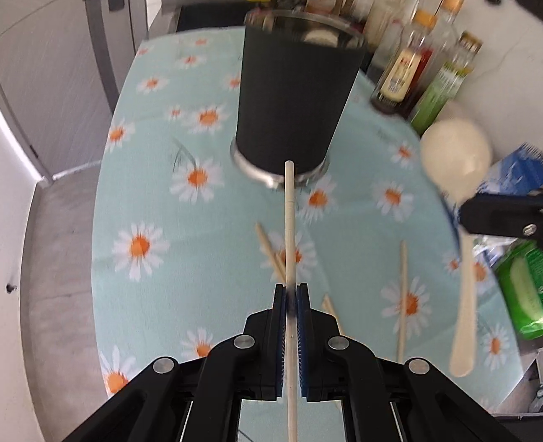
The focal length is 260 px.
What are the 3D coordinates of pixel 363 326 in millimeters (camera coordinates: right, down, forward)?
(83, 97, 215)

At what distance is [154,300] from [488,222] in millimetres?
250

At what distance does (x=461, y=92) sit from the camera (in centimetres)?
30.3

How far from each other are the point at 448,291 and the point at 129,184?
38.7 centimetres

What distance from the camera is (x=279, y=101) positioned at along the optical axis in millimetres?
196

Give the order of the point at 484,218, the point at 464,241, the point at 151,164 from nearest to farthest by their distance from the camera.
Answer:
1. the point at 484,218
2. the point at 464,241
3. the point at 151,164

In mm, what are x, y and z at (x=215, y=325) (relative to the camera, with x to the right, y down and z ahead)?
(-49, 88, 204)

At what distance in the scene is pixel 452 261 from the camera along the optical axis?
258mm

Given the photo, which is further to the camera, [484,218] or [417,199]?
[417,199]

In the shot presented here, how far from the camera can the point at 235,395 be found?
0.201 feet

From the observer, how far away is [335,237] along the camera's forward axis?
0.258 metres

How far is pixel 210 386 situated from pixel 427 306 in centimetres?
25.4

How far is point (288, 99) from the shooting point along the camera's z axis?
0.192 metres

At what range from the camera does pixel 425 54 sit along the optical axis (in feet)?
0.942

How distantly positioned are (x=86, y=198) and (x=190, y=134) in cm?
135.2

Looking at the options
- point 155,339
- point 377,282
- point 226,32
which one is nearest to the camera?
point 155,339

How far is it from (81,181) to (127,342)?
5.151 ft

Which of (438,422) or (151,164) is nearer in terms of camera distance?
(438,422)

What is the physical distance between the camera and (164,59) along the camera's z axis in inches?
16.45

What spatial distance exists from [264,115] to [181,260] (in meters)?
0.151

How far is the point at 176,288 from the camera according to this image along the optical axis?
0.708 feet

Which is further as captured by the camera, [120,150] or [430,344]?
[120,150]

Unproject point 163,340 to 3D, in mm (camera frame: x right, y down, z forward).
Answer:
(-94, 101, 191)
